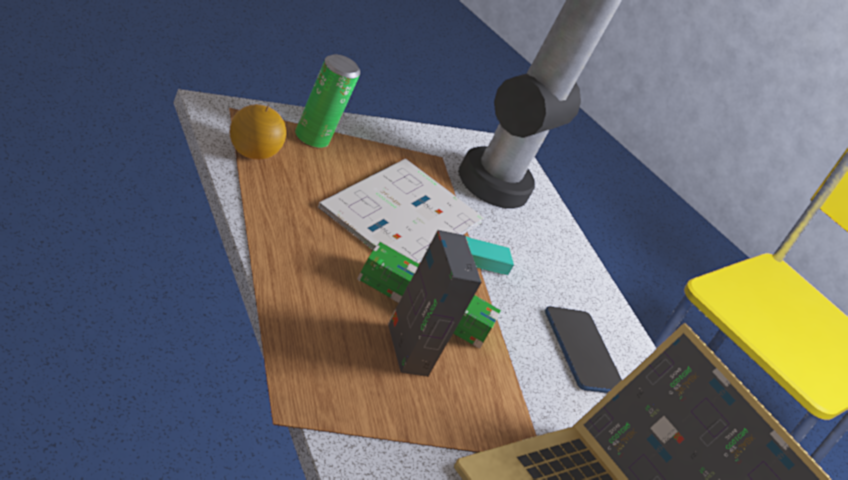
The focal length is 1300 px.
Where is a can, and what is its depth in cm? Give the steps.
Position in the image: (327, 101)
Edges: (307, 145), (346, 57)
Size in pixels = sqrt((346 - 307)^2 + (145 - 57)^2) = 96 px
Actual size: about 14.0 cm
Depth = focal length * actual size / size in pixels = 1300 * 14.0 / 96 = 189.6 cm
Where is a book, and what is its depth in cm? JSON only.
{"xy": [400, 210], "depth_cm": 183.5}
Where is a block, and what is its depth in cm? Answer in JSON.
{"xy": [491, 256], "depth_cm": 181.3}
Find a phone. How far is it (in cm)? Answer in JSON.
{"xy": [583, 349], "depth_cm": 175.8}
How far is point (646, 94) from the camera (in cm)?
436.5
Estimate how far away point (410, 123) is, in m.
2.06
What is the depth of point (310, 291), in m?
1.63
